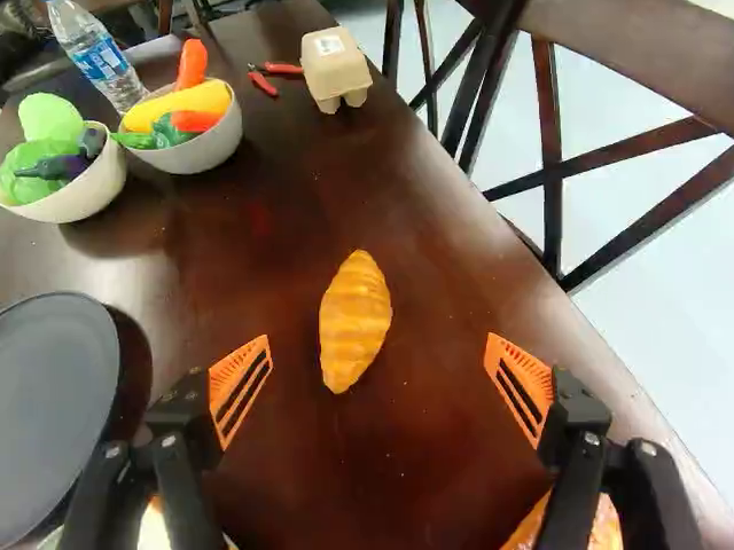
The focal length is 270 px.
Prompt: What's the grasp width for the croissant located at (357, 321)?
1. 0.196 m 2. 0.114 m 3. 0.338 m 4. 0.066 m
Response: 4.

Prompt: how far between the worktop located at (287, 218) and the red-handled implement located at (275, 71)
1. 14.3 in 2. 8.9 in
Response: 1.

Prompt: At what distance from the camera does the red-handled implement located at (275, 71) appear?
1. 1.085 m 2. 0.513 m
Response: 2.

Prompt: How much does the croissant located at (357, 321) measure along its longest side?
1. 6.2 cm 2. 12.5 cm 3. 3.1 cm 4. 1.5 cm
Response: 2.

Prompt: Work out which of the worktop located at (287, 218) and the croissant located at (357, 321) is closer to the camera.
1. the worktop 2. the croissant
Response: 2.

